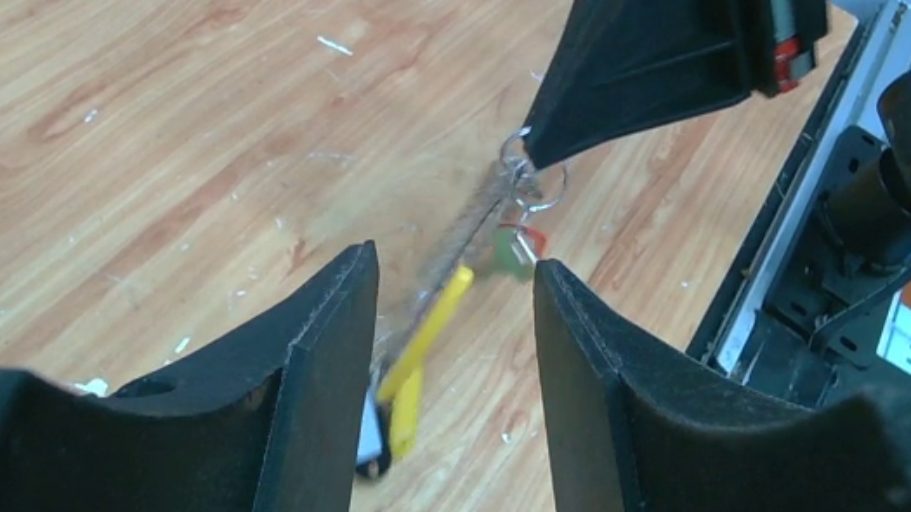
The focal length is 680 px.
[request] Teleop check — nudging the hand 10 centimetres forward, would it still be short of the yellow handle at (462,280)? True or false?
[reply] False.
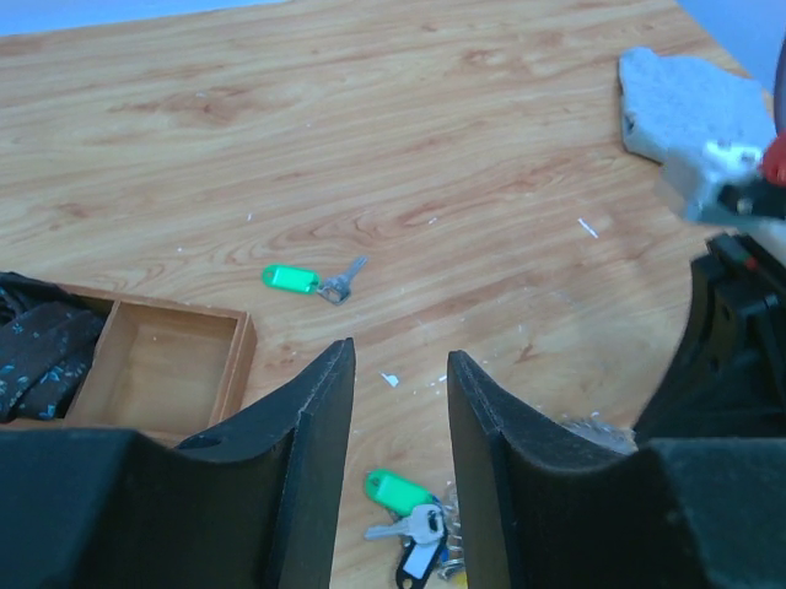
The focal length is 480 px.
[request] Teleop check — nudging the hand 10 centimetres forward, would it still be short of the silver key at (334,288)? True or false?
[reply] True.
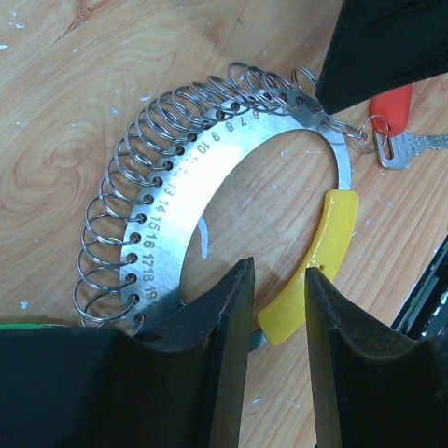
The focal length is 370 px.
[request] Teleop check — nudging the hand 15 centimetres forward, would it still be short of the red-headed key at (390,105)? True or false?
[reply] False.
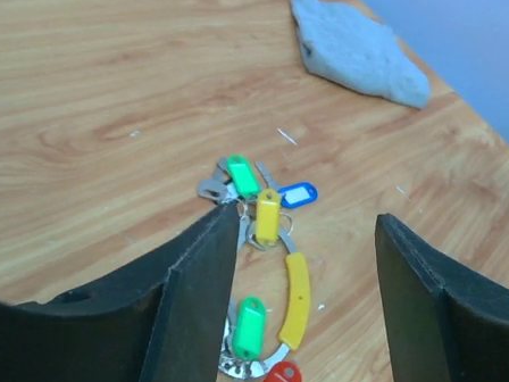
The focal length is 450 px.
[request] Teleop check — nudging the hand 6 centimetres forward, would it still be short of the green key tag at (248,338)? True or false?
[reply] False.
